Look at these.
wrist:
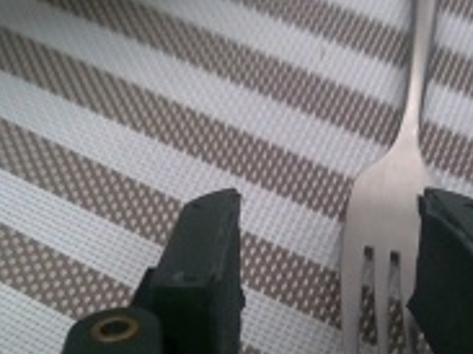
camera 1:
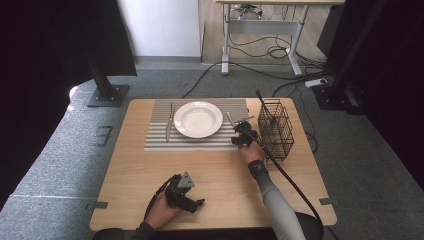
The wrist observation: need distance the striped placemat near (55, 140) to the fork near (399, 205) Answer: Around 3.3 inches
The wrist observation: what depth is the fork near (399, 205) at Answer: Around 4.5 inches
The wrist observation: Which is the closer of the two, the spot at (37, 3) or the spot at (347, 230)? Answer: The spot at (347, 230)
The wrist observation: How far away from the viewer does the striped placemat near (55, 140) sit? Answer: Around 5.5 inches
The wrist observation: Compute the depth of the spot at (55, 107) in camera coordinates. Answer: Around 5.7 inches
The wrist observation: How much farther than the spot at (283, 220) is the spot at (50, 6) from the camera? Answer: Around 1.1 inches
